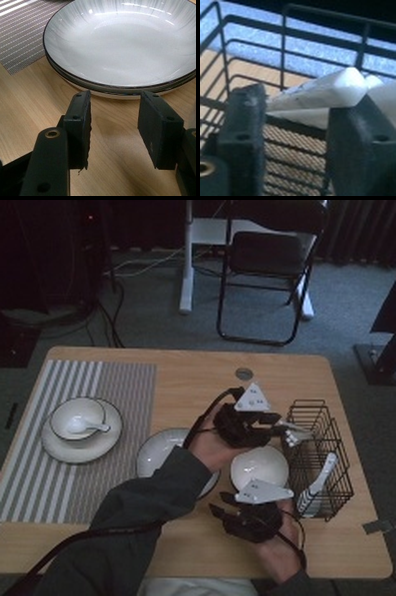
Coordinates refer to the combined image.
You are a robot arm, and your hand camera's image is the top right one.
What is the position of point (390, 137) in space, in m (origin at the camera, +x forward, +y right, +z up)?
(0.080, 0.020, -0.009)

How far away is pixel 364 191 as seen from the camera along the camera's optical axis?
8.1 cm

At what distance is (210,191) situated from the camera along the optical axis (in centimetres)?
6.5

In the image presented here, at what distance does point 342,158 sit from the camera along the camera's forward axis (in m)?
0.093

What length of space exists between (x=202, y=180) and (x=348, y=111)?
0.140 ft

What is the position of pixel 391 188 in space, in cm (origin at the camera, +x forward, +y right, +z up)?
(8.1, 2.1, -2.1)

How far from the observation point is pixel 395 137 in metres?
0.080

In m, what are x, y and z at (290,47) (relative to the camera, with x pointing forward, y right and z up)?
(1.476, -0.034, 0.212)

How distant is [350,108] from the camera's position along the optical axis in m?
0.094

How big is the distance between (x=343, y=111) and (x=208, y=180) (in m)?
0.042

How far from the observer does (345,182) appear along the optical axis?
9.0 centimetres

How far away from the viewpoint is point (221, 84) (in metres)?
0.385

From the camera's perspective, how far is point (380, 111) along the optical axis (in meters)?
0.092

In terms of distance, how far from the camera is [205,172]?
0.234 feet
